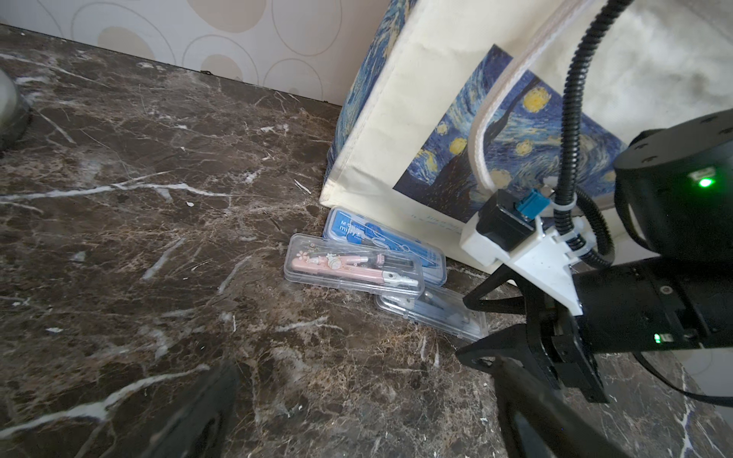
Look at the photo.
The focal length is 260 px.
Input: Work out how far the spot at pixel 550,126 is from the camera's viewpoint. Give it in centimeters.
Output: ~20.4 centimetres
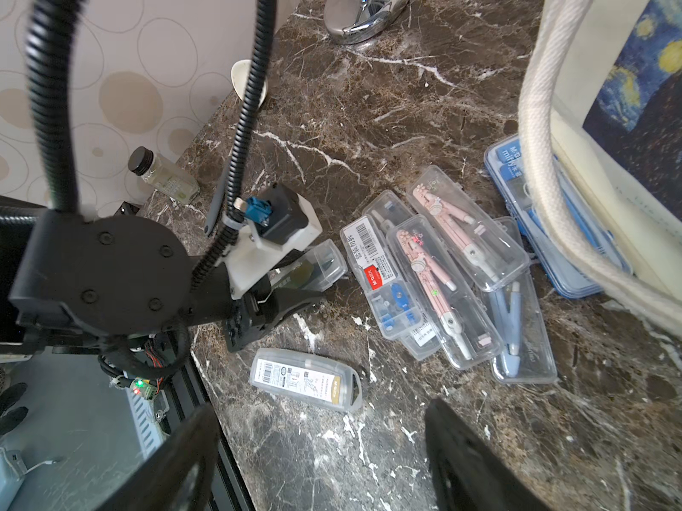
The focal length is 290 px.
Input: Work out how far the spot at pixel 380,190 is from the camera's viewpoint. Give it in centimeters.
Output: ~36.5 centimetres
